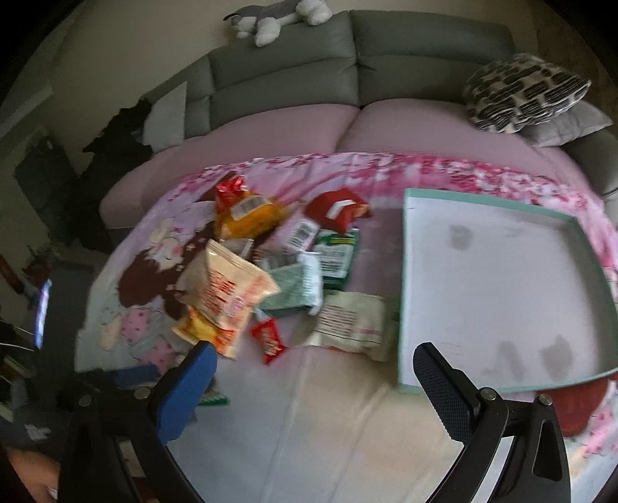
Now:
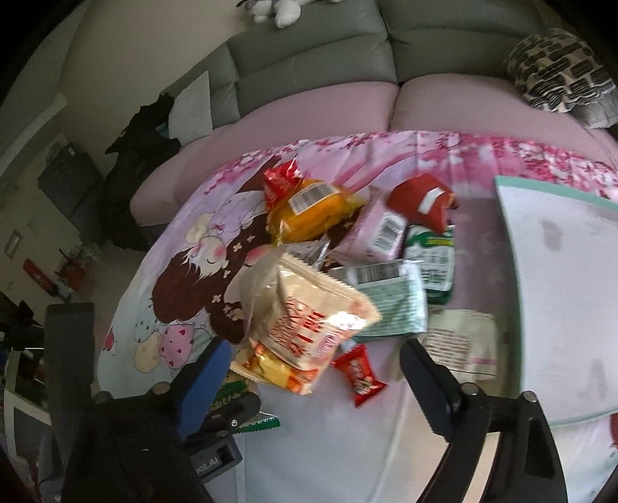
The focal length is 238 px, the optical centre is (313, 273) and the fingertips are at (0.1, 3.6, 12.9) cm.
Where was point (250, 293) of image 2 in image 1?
[193, 276]
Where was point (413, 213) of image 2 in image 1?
[323, 219]
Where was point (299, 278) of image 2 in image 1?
[220, 257]
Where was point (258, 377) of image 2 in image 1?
[193, 338]
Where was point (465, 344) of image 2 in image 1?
[352, 318]
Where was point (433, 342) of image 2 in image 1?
[325, 315]
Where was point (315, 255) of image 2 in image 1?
[242, 249]
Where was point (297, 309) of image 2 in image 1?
[216, 278]
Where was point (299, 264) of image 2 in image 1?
[221, 248]
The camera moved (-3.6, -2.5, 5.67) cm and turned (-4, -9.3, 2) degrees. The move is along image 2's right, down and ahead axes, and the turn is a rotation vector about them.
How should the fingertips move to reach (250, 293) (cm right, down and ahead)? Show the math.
Match in image 1: (193, 276)
Lens distortion: small
Without the rotation = (193, 276) rotated by (4, 9.3, -2) degrees = (238, 263)
Disparity in y = 263 - 293 = -30 px
Pixels from centre = 263 - 273 = -10 px
Depth = (focal length * move down - pixels from centre * move ahead) / disparity = (238 * (-2.5) - (-10) * 5.67) / (-30) = (-595 - (-56.7)) / (-30) = -538.3 / (-30) = 17.9 cm
Right of the camera = (x - centre x) * depth / focal length = (250 - 313) * 17.9 / 238 = -4.7 cm
Down from the camera = (y - centre y) * depth / focal length = (293 - 273) * 17.9 / 238 = 1.5 cm
Offset = (right, down, depth) - fingertips = (-4.7, 1.5, 17.9) - (0.1, 3.6, 12.9) = (-4.8, -2.1, 5.0) cm
Is that point where the fingertips would close? no
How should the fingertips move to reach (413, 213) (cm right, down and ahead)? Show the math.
Match in image 1: (323, 219)
Lens distortion: too large to triangulate
Estimated depth: about 18.4 cm
Right of the camera: about 8.4 cm
Down from the camera: about -5.0 cm
Offset = (right, down, depth) - fingertips = (8.4, -5.0, 18.4) - (0.1, 3.6, 12.9) = (8.3, -8.6, 5.5) cm
Is that point where the fingertips would close? no
